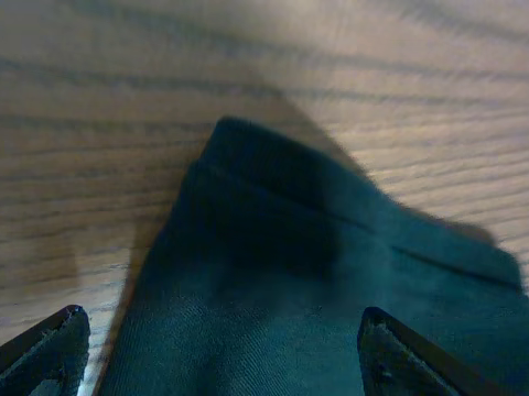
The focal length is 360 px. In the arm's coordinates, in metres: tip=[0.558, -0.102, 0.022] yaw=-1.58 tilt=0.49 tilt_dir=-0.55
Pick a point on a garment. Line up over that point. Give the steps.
Garment: pixel (288, 248)
Going straight down, the gripper lands at: (198, 299)
Error right in the picture ≈ 0.030 m
Error up in the picture ≈ 0.016 m
Picture right, in the arm's axes = (cos(yaw), sin(yaw)) = (cos(-1.58), sin(-1.58)) = (-0.009, -1.000)
Picture up, in the arm's axes = (-sin(yaw), cos(yaw)) = (1.000, -0.009)
Move = error right × picture right + error up × picture up = 0.030 × (-0.009, -1.000) + 0.016 × (1.000, -0.009) = (0.016, -0.030) m
Target = tip + move = (0.558, -0.102) + (0.016, -0.030) = (0.574, -0.132) m
Length of the move = √(0.016² + (-0.030)²) = 0.034 m
Already lined up (within 0.02 m)? 0.034 ≥ 0.02, so no
